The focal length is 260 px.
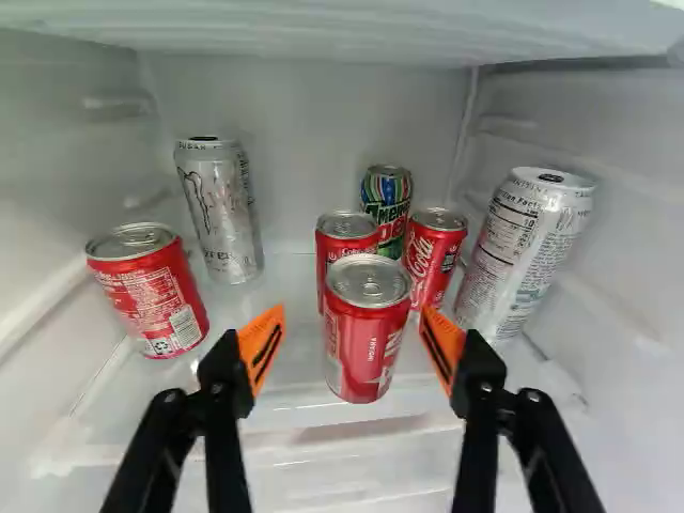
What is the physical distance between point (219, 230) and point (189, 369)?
13.1 centimetres

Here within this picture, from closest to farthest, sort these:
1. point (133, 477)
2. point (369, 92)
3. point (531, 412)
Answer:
point (133, 477) < point (531, 412) < point (369, 92)

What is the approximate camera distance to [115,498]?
0.076 meters

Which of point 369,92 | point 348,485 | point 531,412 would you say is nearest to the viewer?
point 531,412

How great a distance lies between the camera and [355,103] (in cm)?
30.4

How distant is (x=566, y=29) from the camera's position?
0.296 feet

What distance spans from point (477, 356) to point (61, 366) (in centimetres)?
26.7

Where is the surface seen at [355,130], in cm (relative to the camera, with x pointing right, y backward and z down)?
(0.4, -31.9, -17.0)

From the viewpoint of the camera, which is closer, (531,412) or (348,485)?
(531,412)

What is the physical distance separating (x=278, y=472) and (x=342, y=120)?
0.346 m

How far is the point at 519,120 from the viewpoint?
0.837 ft

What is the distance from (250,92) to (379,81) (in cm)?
14.8

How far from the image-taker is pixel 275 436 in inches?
6.97

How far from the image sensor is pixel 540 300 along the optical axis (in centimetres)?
21.7

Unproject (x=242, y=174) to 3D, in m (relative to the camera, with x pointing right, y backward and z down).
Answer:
(-0.107, -0.248, -0.089)

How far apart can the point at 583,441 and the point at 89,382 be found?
0.401 metres

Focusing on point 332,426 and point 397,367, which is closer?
point 332,426

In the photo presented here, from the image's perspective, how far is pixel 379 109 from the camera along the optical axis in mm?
311

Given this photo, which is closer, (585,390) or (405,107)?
(585,390)

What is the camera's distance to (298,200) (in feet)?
1.162

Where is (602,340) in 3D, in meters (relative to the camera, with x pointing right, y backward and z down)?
(0.190, -0.190, 0.056)

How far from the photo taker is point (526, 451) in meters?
0.108

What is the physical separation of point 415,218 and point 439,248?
0.038 metres
